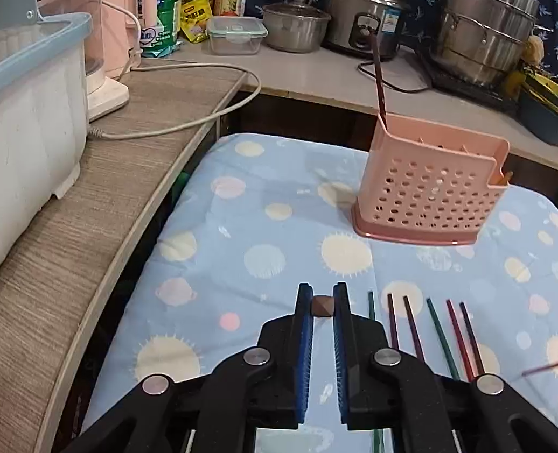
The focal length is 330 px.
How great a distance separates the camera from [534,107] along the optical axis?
651 millimetres

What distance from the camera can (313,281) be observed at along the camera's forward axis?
0.360m

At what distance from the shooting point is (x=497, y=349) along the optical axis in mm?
300

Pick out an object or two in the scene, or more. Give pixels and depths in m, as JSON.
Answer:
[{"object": "dotted blue cloth", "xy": [267, 245], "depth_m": 0.390}]

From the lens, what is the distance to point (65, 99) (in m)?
0.249

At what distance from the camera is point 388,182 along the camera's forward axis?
0.356 m

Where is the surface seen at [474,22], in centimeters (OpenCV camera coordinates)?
(47.2, -50.7, 59.9)

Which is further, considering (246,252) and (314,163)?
(314,163)

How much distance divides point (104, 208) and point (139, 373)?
6.66 inches

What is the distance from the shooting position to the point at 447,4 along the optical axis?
648 millimetres

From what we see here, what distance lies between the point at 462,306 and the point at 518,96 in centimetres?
80.1

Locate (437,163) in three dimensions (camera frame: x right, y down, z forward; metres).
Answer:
(0.169, -0.067, 0.323)

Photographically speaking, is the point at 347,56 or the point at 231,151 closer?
the point at 231,151

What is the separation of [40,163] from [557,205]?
4.211ft

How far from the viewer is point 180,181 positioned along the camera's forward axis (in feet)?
1.517

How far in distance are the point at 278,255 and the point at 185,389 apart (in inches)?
12.18

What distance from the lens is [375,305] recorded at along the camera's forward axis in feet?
1.123

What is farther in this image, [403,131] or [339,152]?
[339,152]
